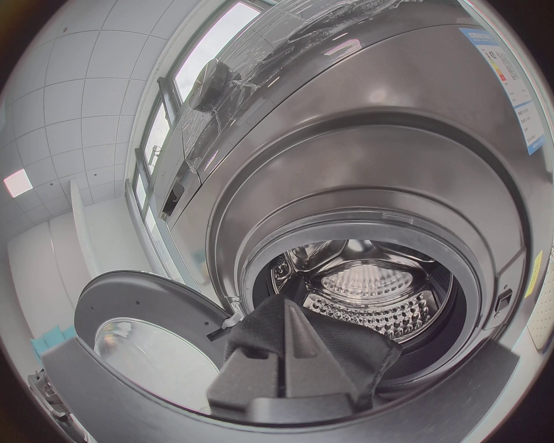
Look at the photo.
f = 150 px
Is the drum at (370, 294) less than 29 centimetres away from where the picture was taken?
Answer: No
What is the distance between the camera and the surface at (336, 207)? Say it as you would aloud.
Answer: Eleven centimetres
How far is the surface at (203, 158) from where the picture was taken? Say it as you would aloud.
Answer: Sixteen centimetres
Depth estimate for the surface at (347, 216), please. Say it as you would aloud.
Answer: Eleven centimetres
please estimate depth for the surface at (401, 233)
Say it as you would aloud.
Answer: Nine centimetres
